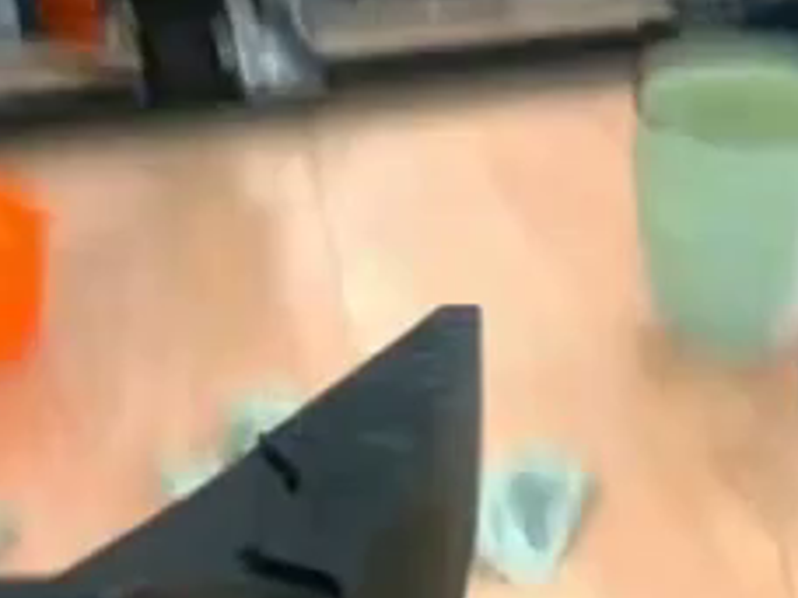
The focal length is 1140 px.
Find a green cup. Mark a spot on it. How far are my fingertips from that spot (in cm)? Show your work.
Where the fingertips would meet: at (642, 351), depth ≈ 10.9 cm
Green cup: at (754, 152), depth ≈ 40.7 cm
Ahead = object depth - fingertip depth = 40.7 - 10.9 = 29.8 cm
Right of the fingertips ≈ 6.9 cm
Down from the fingertips ≈ -2.0 cm
Total distance = √(ahead² + right² + down²) = √(29.8² + 6.9² + (-2.0)²) = 30.7 cm
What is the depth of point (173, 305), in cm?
50.0
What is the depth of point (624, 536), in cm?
36.6
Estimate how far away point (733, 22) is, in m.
0.786
